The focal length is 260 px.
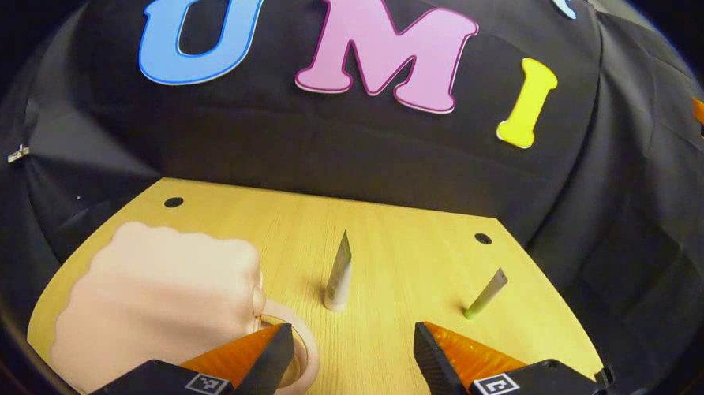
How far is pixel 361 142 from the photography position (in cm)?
57.6

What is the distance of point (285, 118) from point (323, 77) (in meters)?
0.136

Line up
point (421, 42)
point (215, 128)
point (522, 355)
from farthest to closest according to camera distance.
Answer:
1. point (215, 128)
2. point (421, 42)
3. point (522, 355)

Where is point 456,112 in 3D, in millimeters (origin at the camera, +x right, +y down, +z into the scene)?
(240, -228, 521)

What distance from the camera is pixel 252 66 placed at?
44.5 centimetres

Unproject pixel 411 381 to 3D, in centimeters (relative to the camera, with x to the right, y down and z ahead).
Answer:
(8.4, 29.4, 25.8)

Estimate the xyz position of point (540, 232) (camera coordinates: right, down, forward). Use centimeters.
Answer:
(72.8, 13.7, 77.1)

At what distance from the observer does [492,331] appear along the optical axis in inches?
13.70

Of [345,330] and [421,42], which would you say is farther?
[421,42]

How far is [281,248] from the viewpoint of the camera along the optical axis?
1.579 feet

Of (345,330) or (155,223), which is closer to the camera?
(345,330)

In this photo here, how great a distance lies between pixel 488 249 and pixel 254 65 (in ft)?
2.482

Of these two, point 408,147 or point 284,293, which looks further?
point 408,147

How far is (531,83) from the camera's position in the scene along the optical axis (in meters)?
0.464

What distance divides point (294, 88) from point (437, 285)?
1.800 ft

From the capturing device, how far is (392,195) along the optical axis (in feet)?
2.205

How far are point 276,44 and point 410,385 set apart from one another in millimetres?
724

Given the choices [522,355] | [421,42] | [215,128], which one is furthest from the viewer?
[215,128]

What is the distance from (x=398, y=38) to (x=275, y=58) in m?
0.258

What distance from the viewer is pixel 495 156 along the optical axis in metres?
0.592

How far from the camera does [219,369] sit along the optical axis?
7.3cm

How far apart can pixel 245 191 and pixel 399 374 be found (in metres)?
0.610

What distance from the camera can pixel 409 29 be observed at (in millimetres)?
406
